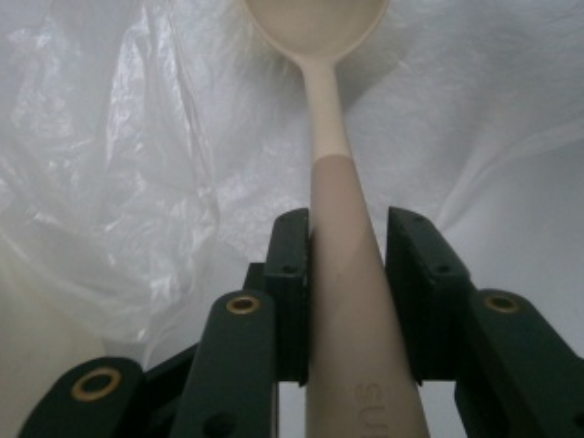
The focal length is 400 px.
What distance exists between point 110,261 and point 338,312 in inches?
5.76

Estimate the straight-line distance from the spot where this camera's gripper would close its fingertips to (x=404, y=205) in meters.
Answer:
0.102

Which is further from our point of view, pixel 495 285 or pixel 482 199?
pixel 482 199

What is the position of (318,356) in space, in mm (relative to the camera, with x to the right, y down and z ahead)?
(5, 25, 70)

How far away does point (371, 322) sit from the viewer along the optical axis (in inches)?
2.83

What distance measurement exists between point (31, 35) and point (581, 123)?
35.0 cm

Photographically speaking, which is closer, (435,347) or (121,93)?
(435,347)

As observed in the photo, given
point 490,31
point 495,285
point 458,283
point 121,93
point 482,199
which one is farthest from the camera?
point 490,31

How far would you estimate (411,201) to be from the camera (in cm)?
20.5

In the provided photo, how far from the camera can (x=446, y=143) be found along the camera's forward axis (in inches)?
8.79

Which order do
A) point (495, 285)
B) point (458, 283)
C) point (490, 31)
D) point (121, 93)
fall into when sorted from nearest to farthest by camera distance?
point (458, 283)
point (495, 285)
point (121, 93)
point (490, 31)

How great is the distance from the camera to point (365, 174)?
8.36 inches

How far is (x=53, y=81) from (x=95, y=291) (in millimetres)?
142

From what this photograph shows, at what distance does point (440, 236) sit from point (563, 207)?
6.35 inches

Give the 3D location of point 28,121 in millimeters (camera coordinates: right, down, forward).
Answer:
(-147, -55, 227)

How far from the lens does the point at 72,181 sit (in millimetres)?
208

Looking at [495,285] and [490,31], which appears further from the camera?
[490,31]

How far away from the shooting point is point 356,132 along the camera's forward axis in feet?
0.740

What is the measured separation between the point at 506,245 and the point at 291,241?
0.496 ft

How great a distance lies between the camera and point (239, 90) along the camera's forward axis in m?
0.237

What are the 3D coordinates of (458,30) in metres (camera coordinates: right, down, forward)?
(0.116, -0.132, 0.270)

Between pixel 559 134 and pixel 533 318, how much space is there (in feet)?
0.698

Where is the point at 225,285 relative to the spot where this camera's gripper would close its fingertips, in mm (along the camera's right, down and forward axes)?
(-45, 23, 69)

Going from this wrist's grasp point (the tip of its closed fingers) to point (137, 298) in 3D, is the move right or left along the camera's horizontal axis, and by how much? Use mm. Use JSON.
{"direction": "left", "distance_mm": 83}

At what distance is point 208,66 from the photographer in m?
0.244

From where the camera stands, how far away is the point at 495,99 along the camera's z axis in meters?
0.240

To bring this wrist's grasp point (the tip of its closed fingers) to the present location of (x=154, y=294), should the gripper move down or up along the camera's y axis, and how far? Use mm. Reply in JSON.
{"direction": "down", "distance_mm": 26}
